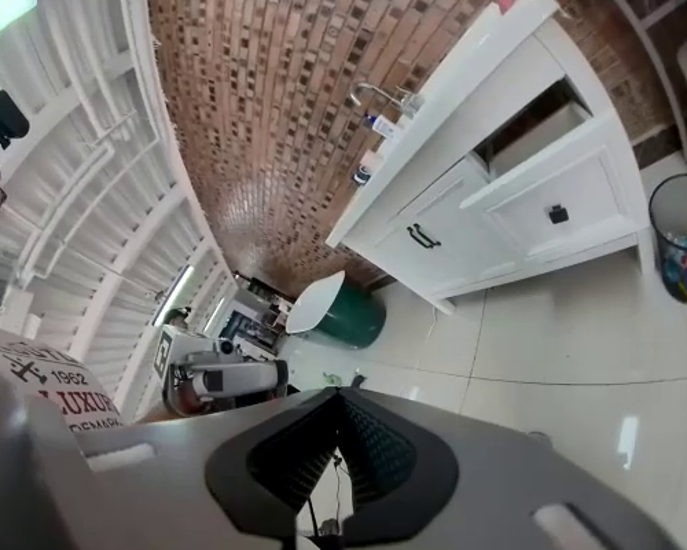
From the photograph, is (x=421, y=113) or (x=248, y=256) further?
(x=248, y=256)

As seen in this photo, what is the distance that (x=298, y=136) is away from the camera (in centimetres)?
110.8

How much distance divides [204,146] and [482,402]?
2.537 metres

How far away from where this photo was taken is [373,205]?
0.708m

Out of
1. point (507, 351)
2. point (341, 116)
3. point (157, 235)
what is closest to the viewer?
point (507, 351)

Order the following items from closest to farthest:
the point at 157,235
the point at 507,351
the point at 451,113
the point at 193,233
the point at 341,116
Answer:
1. the point at 451,113
2. the point at 507,351
3. the point at 341,116
4. the point at 157,235
5. the point at 193,233

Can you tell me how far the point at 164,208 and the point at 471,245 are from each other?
3.374 m

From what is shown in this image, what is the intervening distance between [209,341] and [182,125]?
2.104 m

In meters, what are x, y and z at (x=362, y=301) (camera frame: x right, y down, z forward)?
(0.157, 0.227, 1.743)

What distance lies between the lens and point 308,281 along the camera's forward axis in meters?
3.299

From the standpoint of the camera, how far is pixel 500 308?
0.812 metres

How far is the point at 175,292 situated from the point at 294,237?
2526mm

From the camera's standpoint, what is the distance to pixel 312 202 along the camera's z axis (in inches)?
63.39

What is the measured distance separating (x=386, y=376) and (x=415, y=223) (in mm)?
1112

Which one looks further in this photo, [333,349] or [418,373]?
[333,349]

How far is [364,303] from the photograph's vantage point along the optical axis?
5.755ft

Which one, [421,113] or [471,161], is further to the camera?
[471,161]

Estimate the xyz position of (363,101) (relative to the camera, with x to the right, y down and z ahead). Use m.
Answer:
(0.091, -0.796, 0.799)

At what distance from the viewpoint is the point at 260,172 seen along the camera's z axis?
1528 millimetres

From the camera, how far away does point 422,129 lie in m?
0.395

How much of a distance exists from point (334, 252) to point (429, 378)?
149.5cm

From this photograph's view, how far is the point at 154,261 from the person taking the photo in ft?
9.148

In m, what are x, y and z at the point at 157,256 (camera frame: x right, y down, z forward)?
(-3.124, -0.355, 2.799)
